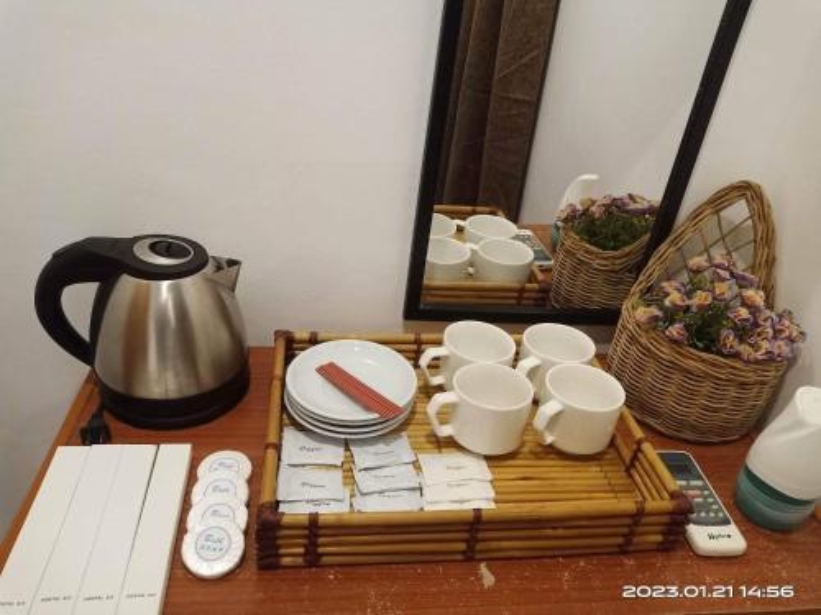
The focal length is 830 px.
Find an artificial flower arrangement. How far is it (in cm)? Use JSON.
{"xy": [721, 314], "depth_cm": 94.3}
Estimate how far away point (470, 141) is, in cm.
97.2
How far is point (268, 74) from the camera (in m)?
0.90
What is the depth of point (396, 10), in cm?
87.9
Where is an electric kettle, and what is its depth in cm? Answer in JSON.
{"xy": [153, 327], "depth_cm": 84.5}
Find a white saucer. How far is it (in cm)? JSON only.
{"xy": [357, 364], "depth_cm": 98.5}
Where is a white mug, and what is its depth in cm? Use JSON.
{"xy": [485, 409], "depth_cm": 86.5}
